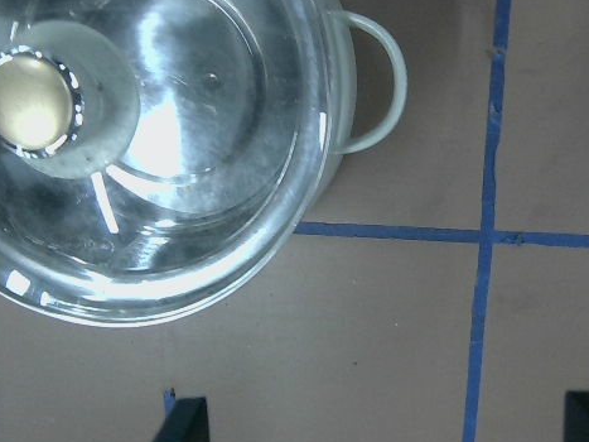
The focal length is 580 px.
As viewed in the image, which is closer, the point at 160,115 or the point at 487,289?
the point at 160,115

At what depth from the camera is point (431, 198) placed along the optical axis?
0.41m

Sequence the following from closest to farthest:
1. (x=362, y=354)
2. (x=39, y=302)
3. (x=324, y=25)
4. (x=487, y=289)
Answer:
1. (x=324, y=25)
2. (x=39, y=302)
3. (x=487, y=289)
4. (x=362, y=354)

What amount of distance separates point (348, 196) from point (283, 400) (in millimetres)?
179

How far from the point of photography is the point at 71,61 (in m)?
0.25

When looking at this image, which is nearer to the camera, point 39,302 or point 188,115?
point 39,302

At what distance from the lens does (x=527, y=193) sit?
1.317ft

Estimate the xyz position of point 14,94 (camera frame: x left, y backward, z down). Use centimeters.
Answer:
(11.0, -23.8, -5.0)

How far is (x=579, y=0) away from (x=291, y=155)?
8.88 inches

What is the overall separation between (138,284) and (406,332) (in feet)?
0.70

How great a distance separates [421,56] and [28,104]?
0.829 feet

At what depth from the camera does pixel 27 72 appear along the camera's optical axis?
23.6 cm

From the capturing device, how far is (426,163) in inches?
16.07

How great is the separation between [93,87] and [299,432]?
339 millimetres

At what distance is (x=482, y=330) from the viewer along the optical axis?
43.5 centimetres

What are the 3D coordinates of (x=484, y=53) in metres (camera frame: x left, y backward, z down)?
(-0.129, -0.381, -0.113)

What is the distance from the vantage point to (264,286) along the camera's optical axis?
45.6cm

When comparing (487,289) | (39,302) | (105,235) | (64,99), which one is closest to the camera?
(64,99)

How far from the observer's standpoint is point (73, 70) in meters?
0.24

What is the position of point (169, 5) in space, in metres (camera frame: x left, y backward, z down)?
(0.077, -0.363, -0.133)

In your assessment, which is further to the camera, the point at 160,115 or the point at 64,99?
the point at 160,115

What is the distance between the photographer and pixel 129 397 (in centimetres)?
50.3

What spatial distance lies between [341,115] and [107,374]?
326 millimetres
